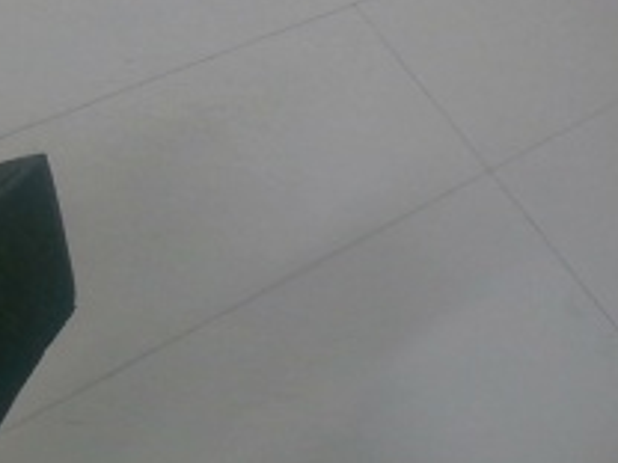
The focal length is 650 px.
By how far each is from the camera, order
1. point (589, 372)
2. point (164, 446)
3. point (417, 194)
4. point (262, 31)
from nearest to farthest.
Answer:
point (164, 446)
point (589, 372)
point (417, 194)
point (262, 31)

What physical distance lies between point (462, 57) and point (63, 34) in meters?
0.154

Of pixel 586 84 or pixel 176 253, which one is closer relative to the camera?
pixel 176 253

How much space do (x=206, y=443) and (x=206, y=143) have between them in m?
0.102

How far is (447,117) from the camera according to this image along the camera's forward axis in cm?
24.5

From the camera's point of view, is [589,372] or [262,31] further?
[262,31]

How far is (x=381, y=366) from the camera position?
19.8 cm

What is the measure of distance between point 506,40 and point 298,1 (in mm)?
88

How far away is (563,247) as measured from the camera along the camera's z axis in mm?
223

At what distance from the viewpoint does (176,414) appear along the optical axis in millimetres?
186

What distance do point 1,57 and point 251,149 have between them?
0.318 feet

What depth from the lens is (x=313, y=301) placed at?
0.206 m

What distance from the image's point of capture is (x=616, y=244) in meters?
0.225

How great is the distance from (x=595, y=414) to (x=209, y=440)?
0.119 metres

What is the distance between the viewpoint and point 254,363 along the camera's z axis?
0.195m

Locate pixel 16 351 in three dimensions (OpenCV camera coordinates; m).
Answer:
(-0.034, 0.014, 0.077)

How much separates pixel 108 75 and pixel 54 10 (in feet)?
0.125

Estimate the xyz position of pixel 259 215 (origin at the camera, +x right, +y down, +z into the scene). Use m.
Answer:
(-0.016, -0.005, 0.219)

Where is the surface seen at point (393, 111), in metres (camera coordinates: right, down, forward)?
(0.032, -0.046, 0.244)

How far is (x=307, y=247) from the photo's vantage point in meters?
0.214

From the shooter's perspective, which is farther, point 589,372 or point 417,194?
point 417,194

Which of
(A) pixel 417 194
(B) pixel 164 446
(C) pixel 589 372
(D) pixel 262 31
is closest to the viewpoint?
(B) pixel 164 446

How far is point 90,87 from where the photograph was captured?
0.774 ft
